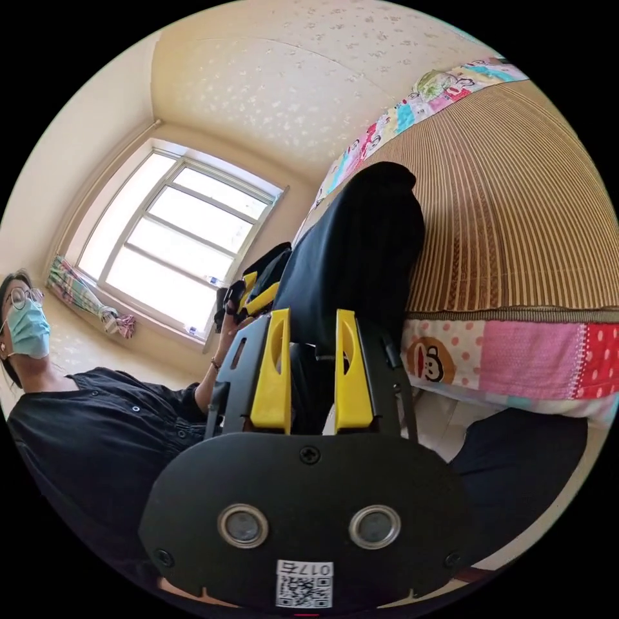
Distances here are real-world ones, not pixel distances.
How much distance lies between the spot at x=178, y=322 and the spot at x=152, y=344, point to point?

0.34 meters.

What depth would a depth sensor at the camera report for the spot at x=302, y=164?

1.59 meters.

Is the spot at x=178, y=322 at a shallower depth than the spot at x=298, y=215?

Yes.

